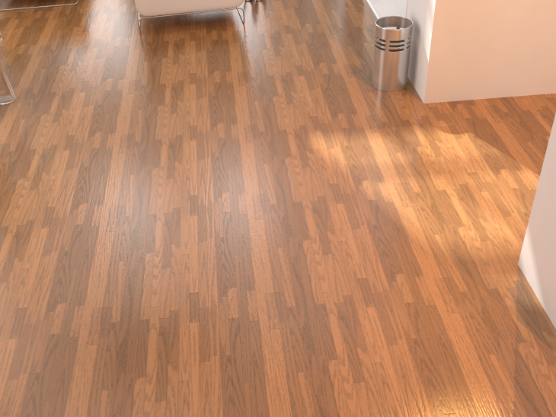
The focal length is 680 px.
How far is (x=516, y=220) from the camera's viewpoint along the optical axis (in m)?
3.55

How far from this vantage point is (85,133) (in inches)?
173

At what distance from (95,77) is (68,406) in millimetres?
3058

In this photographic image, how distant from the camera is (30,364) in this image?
2839 mm

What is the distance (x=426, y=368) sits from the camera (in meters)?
2.77

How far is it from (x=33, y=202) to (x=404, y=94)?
2.54 meters

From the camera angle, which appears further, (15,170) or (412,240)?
(15,170)

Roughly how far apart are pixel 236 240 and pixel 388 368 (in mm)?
1078

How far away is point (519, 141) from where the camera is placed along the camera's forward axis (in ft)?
13.7

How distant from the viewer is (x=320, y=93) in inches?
187

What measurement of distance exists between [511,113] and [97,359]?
10.0 feet

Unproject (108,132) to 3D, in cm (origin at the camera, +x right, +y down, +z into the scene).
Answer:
(-111, -50, 440)

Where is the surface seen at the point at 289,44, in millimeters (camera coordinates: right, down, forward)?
(94, -1319, 5455)

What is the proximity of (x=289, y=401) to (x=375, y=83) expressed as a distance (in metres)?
2.74

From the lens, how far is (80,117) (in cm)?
458

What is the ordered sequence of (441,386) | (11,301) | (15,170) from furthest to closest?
(15,170), (11,301), (441,386)

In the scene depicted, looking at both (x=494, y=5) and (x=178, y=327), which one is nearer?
(x=178, y=327)

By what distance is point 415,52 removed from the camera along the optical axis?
15.4ft

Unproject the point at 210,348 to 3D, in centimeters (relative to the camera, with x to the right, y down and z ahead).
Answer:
(-29, 60, 289)

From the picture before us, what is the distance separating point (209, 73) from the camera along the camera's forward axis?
5073mm

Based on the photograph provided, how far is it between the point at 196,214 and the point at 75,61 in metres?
2.37

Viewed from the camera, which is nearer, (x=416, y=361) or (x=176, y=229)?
(x=416, y=361)

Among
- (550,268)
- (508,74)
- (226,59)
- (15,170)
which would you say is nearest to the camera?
(550,268)
